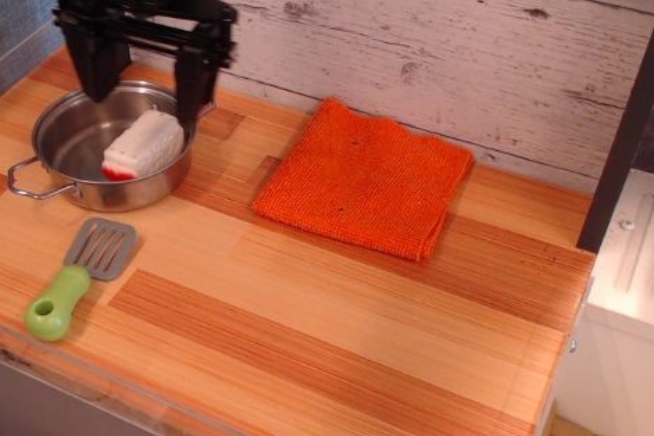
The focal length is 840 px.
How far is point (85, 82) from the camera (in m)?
0.456
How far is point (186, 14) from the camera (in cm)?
40.9
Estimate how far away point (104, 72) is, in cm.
46.3
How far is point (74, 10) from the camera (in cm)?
43.5
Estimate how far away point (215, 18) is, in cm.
40.7
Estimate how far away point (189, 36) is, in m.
0.428
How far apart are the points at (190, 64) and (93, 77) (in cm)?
6.3
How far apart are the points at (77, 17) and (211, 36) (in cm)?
7.2
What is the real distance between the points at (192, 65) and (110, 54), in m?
0.066
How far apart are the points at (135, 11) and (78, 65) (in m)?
0.055
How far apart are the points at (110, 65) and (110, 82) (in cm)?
1.0
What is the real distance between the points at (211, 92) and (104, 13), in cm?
6.9
